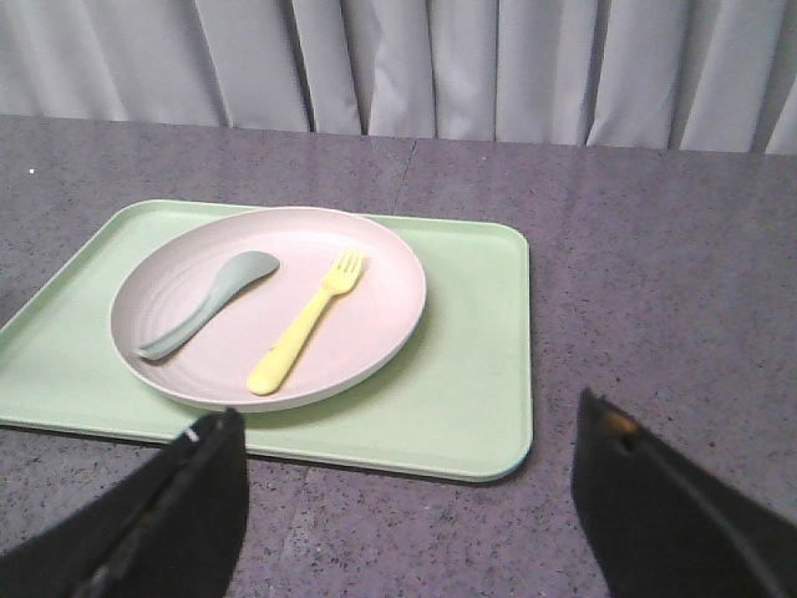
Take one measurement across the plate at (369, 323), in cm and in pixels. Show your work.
Actual size ≈ 21.7 cm
Edges: (116, 348), (422, 271)
Size in the image = √((422 − 116)² + (348 − 271)²) = 316 px
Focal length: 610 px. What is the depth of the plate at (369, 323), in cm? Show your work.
Distance from the camera = focal length × actual size / size in the image = 610 × 21.7 / 316 = 41.9 cm
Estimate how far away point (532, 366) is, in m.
0.425
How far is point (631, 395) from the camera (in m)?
0.403
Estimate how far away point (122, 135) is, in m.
0.747
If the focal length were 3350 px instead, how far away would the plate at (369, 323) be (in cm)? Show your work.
Distance from the camera = focal length × actual size / size in the image = 3350 × 21.7 / 316 = 230.0 cm
